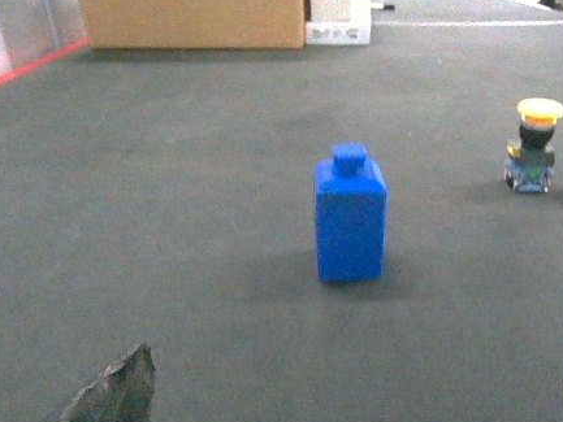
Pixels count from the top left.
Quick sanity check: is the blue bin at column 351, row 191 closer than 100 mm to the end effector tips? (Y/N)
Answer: N
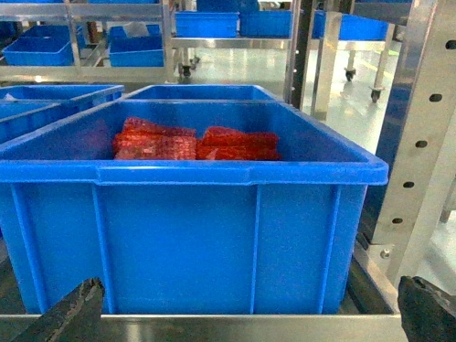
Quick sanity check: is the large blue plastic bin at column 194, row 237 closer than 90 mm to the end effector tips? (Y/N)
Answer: N
